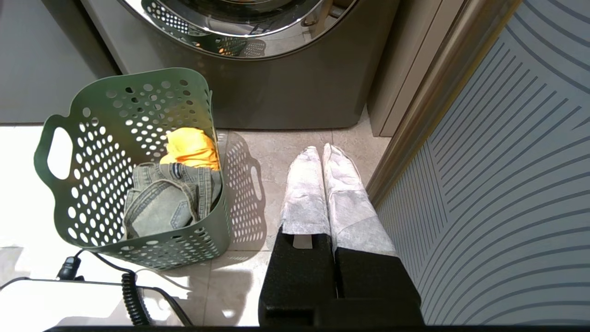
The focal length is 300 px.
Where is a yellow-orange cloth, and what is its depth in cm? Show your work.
Position in the image: (191, 145)
Edges: (168, 144), (215, 150)
Size in the image = √((215 − 168)² + (150 − 144)²) = 47 px
Physical size ≈ 12.2 cm
Distance from the camera = focal length × physical size / size in the image = 300 × 12.2 / 47 = 77.9 cm
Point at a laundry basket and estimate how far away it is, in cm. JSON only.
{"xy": [130, 107], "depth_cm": 69.9}
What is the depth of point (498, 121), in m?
0.278
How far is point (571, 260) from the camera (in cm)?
20.7
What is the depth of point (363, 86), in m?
0.806
